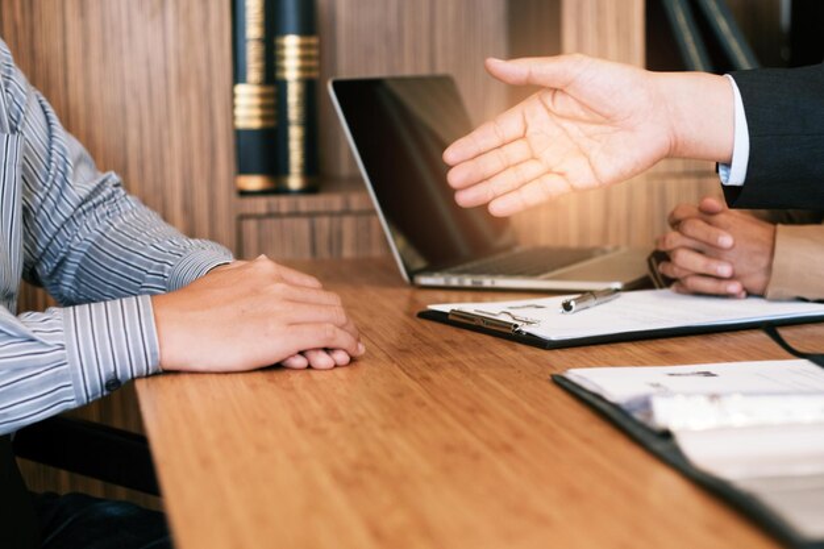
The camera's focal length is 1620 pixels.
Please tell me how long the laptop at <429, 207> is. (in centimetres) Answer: approx. 40.7 centimetres
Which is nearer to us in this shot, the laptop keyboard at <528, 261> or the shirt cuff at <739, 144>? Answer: the shirt cuff
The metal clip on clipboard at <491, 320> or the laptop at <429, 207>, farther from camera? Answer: the laptop
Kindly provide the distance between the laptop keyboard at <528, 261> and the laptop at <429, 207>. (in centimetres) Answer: approx. 13.0 centimetres
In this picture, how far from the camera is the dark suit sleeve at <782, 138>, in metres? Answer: approx. 1.456 metres
